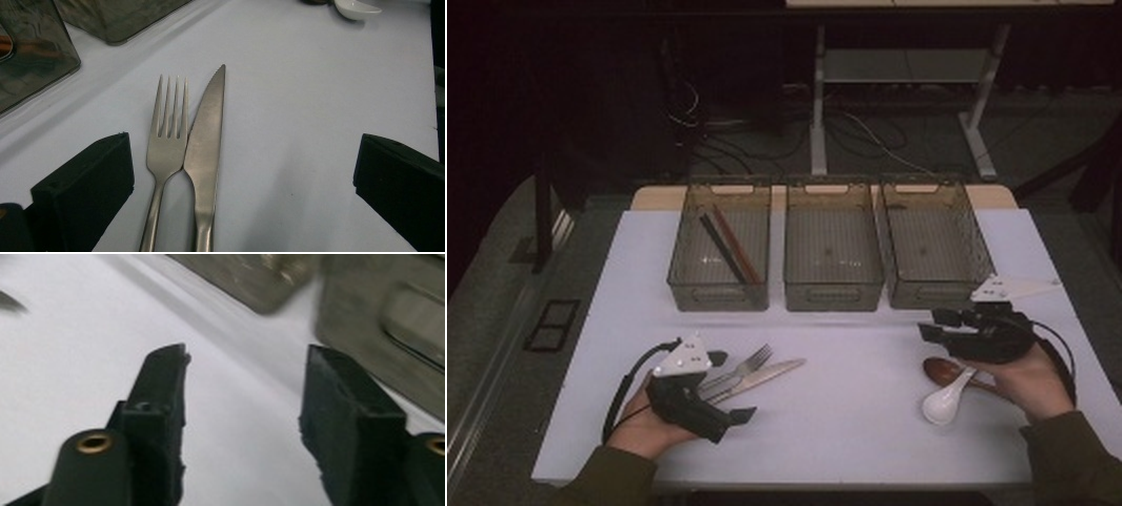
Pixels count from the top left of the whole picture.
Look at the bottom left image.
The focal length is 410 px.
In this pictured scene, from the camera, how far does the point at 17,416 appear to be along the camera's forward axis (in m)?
0.202

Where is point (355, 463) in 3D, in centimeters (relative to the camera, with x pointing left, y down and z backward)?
(-2.3, 1.4, -7.4)

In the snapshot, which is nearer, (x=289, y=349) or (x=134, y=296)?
(x=289, y=349)

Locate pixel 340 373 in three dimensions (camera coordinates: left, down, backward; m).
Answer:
(-0.024, -0.001, -0.085)

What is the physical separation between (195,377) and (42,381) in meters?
0.082

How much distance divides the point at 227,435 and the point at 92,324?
0.343 ft

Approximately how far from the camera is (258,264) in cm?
19.5

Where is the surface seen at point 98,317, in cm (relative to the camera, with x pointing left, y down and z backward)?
(7.2, -3.7, -23.3)

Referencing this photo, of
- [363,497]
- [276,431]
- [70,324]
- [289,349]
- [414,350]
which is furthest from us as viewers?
[70,324]

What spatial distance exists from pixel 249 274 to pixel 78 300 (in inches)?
4.26

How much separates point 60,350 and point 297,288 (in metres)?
0.136

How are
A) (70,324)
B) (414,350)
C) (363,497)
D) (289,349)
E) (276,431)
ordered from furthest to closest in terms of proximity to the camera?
1. (70,324)
2. (289,349)
3. (276,431)
4. (414,350)
5. (363,497)

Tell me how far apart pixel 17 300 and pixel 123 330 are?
7.8cm

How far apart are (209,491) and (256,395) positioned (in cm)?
5.0

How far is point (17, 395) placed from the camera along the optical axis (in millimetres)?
209

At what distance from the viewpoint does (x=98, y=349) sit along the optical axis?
0.221m

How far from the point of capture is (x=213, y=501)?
0.174m

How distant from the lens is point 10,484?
0.184 metres

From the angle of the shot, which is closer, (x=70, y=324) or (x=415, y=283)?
(x=415, y=283)

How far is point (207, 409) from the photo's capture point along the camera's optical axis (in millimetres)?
196

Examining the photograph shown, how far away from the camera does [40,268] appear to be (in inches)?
10.26

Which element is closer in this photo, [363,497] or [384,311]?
[363,497]

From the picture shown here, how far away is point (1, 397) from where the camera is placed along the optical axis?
0.209 meters
